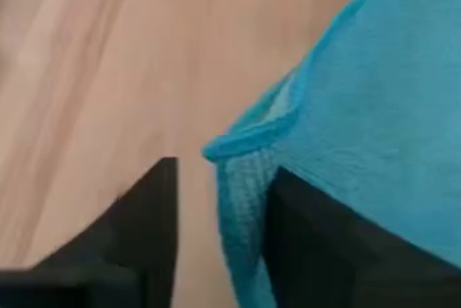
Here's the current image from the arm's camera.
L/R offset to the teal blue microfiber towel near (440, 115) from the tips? right 77 millimeters
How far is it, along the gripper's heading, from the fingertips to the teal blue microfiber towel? 42 millimeters
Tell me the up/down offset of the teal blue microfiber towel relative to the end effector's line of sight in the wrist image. up 2 millimeters
